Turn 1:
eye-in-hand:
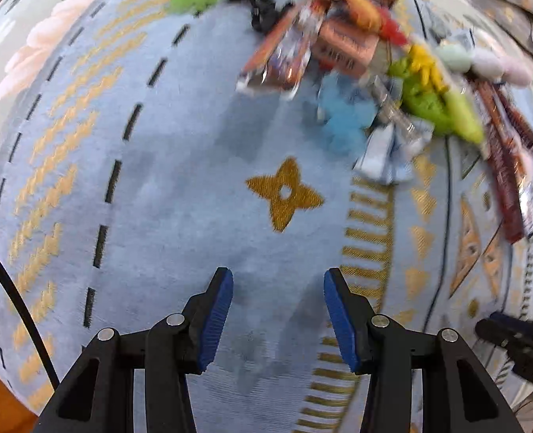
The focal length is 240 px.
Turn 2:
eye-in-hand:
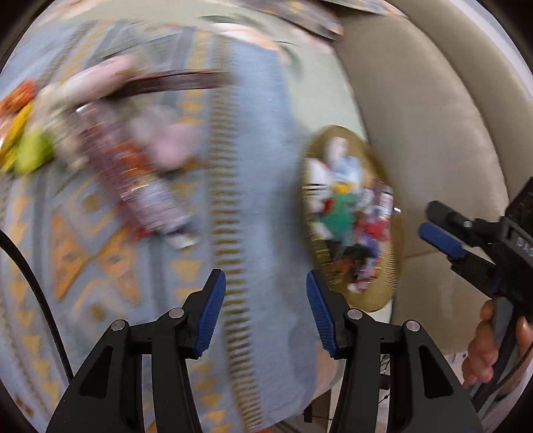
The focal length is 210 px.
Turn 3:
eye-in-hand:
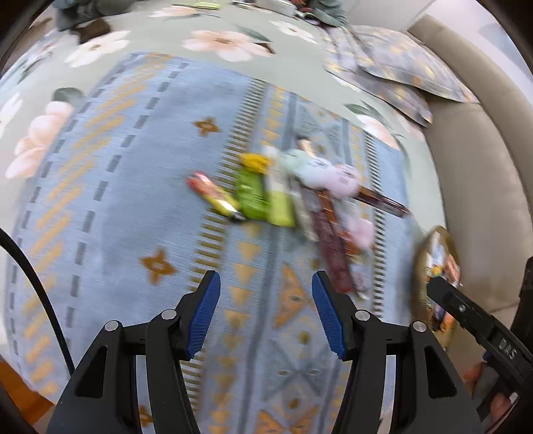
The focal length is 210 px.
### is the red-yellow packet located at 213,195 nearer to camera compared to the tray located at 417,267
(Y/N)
Y.

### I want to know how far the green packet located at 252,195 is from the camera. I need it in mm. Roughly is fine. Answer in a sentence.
From where the picture was taken, the green packet located at 252,195 is about 241 mm away.

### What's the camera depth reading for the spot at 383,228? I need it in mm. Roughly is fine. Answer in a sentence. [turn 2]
The range from the camera to the spot at 383,228 is 303 mm.

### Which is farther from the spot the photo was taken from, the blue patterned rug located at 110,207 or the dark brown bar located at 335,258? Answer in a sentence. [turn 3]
Checking the blue patterned rug located at 110,207 against the dark brown bar located at 335,258, the farther from the camera turns out to be the dark brown bar.

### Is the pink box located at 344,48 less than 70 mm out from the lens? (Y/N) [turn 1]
N.

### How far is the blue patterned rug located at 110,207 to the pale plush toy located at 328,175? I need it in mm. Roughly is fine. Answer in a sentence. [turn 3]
The vector from the blue patterned rug located at 110,207 to the pale plush toy located at 328,175 has a length of 271 mm.

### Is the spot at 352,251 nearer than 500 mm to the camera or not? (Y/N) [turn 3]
Y.

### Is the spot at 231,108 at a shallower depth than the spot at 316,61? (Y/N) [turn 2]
Y.

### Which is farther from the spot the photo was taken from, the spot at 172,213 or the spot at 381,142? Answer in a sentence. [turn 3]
Of the spot at 172,213 and the spot at 381,142, the more remote from the camera is the spot at 381,142.

